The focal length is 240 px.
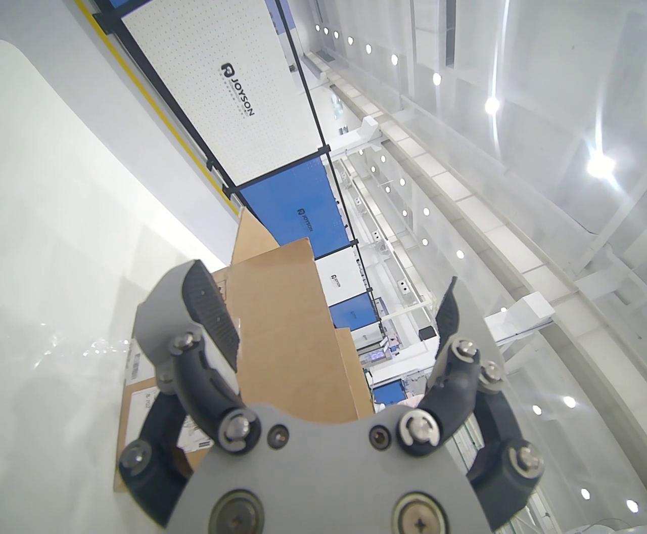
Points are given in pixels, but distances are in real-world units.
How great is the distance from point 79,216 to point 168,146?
1.894m

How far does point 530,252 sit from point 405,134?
7059 mm

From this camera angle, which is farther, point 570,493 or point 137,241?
point 570,493

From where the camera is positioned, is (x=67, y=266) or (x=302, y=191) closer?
(x=67, y=266)

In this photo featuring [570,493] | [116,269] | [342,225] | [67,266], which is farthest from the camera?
[570,493]

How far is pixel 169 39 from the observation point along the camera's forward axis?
1.558 m

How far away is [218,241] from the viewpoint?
6.594 ft

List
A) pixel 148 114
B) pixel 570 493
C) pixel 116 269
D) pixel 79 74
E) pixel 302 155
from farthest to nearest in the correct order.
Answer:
1. pixel 570 493
2. pixel 302 155
3. pixel 148 114
4. pixel 79 74
5. pixel 116 269

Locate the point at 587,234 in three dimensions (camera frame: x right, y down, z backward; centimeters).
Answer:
(695.3, -87.5, -607.9)

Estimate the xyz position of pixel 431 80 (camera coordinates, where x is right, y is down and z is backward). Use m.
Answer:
(3.940, -7.342, -9.178)

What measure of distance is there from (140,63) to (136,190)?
2.048 metres

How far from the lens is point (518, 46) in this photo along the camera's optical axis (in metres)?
5.861

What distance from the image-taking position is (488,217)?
816.9cm

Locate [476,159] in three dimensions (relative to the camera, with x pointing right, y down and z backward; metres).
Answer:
(5.191, -3.822, -8.432)

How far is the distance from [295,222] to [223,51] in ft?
5.681

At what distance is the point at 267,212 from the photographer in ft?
9.284

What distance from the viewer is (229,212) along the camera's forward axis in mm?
2404

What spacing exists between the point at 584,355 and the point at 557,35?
8141mm

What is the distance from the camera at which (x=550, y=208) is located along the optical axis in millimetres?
6780

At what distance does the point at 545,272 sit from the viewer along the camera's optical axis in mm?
7002

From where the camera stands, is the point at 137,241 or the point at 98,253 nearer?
the point at 98,253

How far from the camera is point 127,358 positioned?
0.302 metres

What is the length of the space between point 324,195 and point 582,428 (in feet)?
32.490
